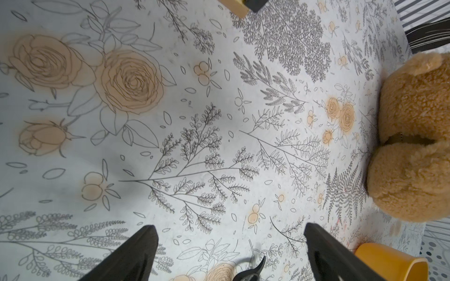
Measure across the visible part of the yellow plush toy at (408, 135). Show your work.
True size ~ 22.2 cm
Endpoints: (408, 61), (408, 220)
Size in the image = 220 - 61 = 159 px
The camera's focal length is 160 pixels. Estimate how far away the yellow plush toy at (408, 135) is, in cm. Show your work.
Distance = focal length * true size / size in the image = 160 * 22.2 / 159 = 22.3 cm
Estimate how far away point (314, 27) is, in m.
0.192
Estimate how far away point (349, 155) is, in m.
0.254
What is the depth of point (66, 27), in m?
0.091
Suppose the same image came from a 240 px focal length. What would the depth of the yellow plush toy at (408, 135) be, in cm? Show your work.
Distance = focal length * true size / size in the image = 240 * 22.2 / 159 = 33.5 cm
